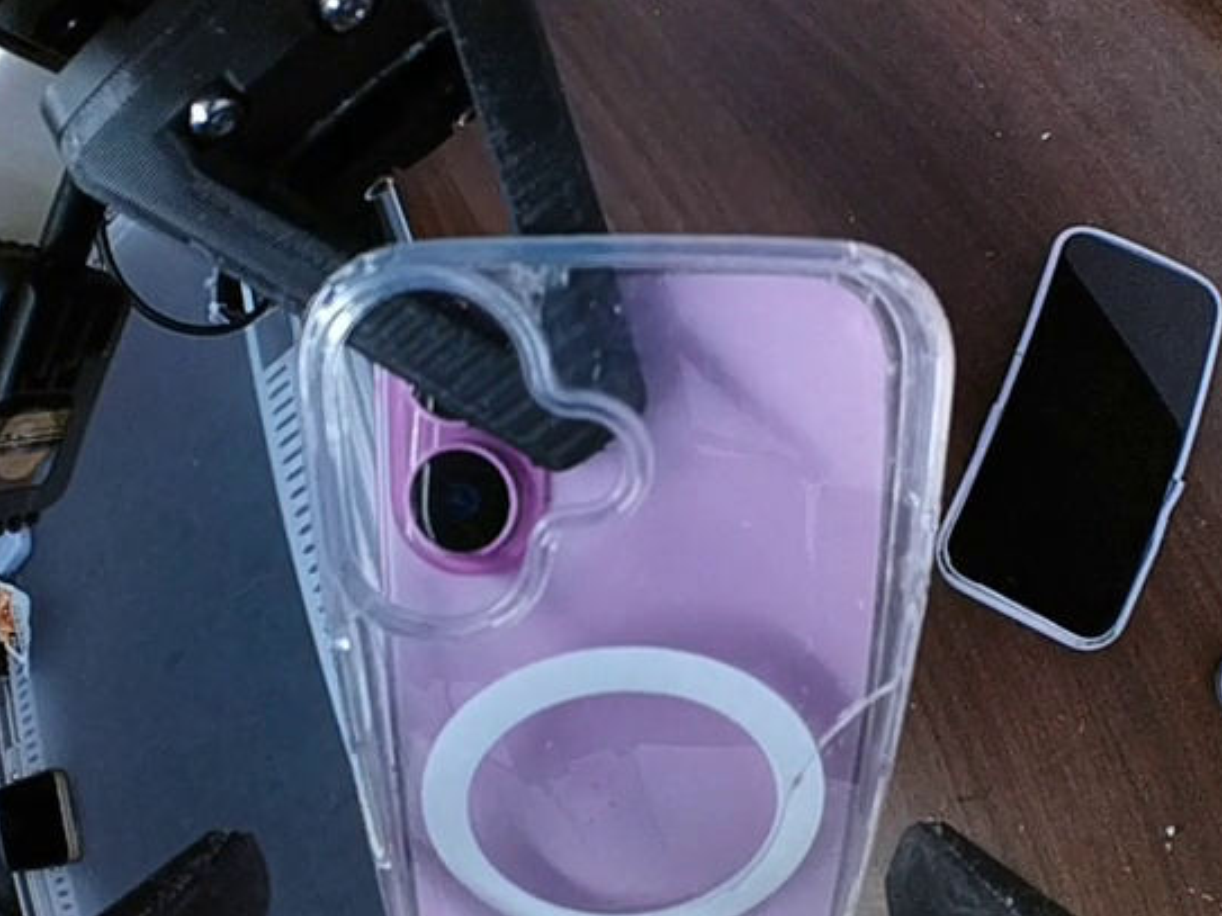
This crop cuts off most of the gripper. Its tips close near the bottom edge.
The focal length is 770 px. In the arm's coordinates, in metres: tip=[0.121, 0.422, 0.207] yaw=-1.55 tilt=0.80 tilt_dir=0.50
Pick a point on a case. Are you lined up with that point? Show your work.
Case: at (626, 710)
Where the gripper would land, going straight down: (616, 866)
Offset right in the image ≈ 0.007 m
Offset up in the image ≈ 0.025 m
Image right, in the arm's axes = (cos(yaw), sin(yaw)) = (cos(-1.55), sin(-1.55)) = (0.021, -1.000)
Image up, in the arm's axes = (-sin(yaw), cos(yaw)) = (1.000, 0.021)
Move = offset right × image right + offset up × image up = 0.007 × (0.021, -1.000) + 0.025 × (1.000, 0.021) = (0.025, -0.006) m
New position = tip + move = (0.121, 0.422) + (0.025, -0.006) = (0.146, 0.416) m
Distance to move = √(0.025² + (-0.006)²) = 0.026 m
Lined up (within 0.02 m)? 0.026 ≥ 0.02, so no
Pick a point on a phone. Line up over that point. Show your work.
Phone: at (1052, 539)
Where the gripper would land, going straight down: (616, 866)
Offset right in the image ≈ 0.095 m
Offset up in the image ≈ 0.066 m
Image right, in the arm's axes = (cos(yaw), sin(yaw)) = (cos(-1.55), sin(-1.55)) = (0.021, -1.000)
Image up, in the arm's axes = (-sin(yaw), cos(yaw)) = (1.000, 0.021)
Move = offset right × image right + offset up × image up = 0.095 × (0.021, -1.000) + 0.066 × (1.000, 0.021) = (0.068, -0.094) m
New position = tip + move = (0.121, 0.422) + (0.068, -0.094) = (0.189, 0.328) m
Distance to move = √(0.068² + (-0.094)²) = 0.116 m
Lined up before the move (within 0.02 m)? 0.116 ≥ 0.02, so no
